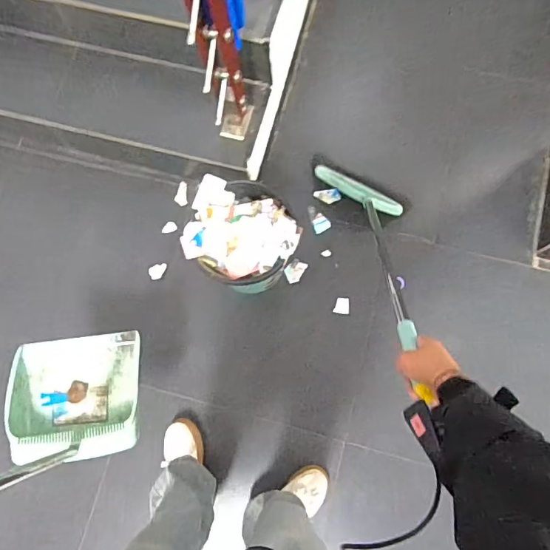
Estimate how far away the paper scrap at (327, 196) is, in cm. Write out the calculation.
Endpoints: (314, 198), (340, 194)
Physical size ≈ 7.9 cm
Size in the image = √((340 − 314)² + (198 − 194)²) = 26 px
Focal length ≈ 470 px
Distance from the camera = focal length × physical size ÷ size in the image = 470 × 7.9 ÷ 26 = 142.8 cm
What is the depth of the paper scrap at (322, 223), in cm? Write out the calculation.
Endpoints: (317, 213), (330, 228)
Physical size ≈ 5.9 cm
Size in the image = √((330 − 317)² + (228 − 213)²) = 20 px
Distance from the camera = focal length × physical size ÷ size in the image = 470 × 5.9 ÷ 20 = 138.7 cm
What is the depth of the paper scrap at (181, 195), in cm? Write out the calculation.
Endpoints: (181, 181), (181, 206)
Physical size ≈ 7.8 cm
Size in the image = 206 − 181 = 25 px
Distance from the camera = focal length × physical size ÷ size in the image = 470 × 7.8 ÷ 25 = 146.6 cm
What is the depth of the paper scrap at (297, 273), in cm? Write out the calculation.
Endpoints: (302, 262), (288, 283)
Physical size ≈ 7.5 cm
Size in the image = √((302 − 288)² + (283 − 262)²) = 25 px
Distance from the camera = focal length × physical size ÷ size in the image = 470 × 7.5 ÷ 25 = 141.0 cm
